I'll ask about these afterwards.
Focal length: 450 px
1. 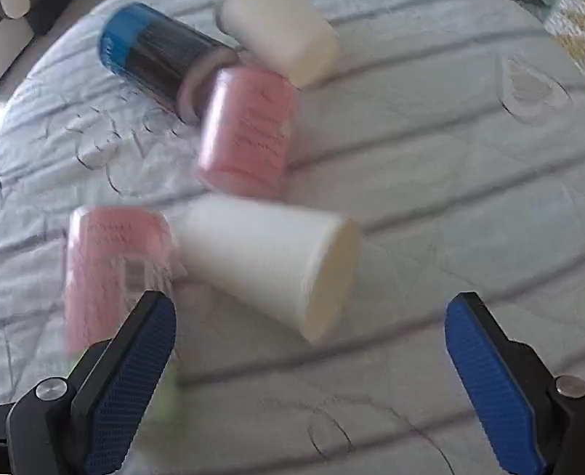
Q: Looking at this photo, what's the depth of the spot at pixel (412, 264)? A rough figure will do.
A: 27 centimeters
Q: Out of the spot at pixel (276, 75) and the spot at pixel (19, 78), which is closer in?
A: the spot at pixel (276, 75)
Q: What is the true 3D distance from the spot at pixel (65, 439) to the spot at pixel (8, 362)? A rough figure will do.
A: 27 centimeters
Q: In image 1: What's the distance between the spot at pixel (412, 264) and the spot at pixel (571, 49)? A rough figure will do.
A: 74 centimeters
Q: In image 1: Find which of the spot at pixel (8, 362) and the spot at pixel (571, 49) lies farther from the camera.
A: the spot at pixel (571, 49)
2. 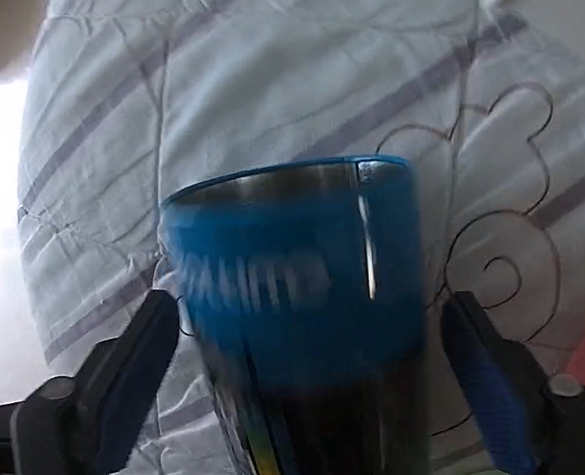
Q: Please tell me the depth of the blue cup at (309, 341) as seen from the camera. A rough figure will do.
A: 10 centimeters
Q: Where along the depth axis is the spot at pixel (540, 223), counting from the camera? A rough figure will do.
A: 13 centimeters
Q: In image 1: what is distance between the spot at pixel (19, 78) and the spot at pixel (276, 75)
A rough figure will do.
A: 161 centimeters
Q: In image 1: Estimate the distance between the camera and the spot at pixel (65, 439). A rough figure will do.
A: 7 centimeters
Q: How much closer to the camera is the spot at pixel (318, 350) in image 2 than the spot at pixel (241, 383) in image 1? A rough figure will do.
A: 16 centimeters
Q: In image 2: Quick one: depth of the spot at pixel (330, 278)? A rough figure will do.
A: 10 centimeters
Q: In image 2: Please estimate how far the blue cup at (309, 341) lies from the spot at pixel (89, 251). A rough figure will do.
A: 13 centimeters
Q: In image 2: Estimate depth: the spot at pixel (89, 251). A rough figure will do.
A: 19 centimeters
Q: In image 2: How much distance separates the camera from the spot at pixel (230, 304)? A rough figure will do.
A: 10 centimeters
